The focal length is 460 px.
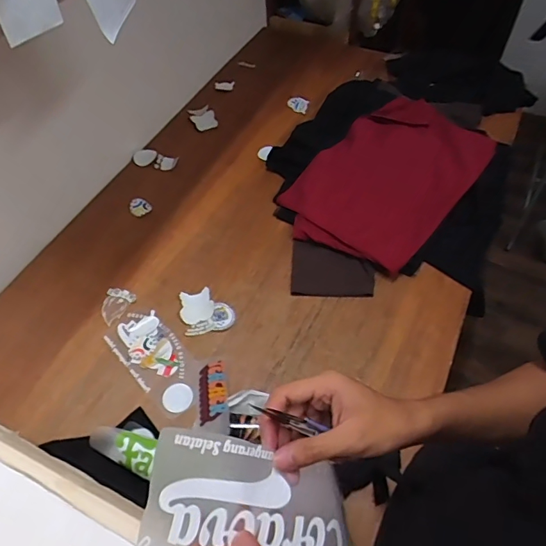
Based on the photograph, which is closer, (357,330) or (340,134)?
(357,330)

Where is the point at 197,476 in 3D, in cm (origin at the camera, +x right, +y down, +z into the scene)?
(-5.1, 13.8, 30.9)

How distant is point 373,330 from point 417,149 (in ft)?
1.797

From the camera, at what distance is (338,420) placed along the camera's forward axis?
0.363 m

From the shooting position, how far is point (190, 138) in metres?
1.279

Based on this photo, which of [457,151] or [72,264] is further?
[457,151]

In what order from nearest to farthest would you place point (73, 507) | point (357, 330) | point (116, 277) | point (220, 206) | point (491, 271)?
point (73, 507) → point (357, 330) → point (116, 277) → point (220, 206) → point (491, 271)

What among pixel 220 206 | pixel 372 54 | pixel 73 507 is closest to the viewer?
pixel 73 507

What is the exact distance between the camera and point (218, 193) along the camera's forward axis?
1155 mm

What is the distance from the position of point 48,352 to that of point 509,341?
163.5 cm

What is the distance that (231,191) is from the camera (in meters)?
1.157

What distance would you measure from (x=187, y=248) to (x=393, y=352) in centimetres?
49.6

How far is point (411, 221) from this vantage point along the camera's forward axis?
113.6 centimetres

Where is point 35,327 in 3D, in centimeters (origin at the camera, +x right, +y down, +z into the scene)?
(-48.2, 11.1, 92.6)

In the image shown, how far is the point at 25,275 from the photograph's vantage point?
1.011 metres

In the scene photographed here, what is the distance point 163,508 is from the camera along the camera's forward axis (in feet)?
0.950

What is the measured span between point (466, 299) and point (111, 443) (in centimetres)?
73.6

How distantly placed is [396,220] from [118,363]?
72.7 centimetres

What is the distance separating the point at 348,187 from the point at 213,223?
350 mm

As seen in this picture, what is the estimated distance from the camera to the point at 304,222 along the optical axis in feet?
3.352

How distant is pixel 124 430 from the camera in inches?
28.78

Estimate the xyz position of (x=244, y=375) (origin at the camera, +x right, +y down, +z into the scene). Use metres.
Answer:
(-0.053, 0.192, 0.851)

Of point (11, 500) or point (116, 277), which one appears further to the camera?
point (116, 277)
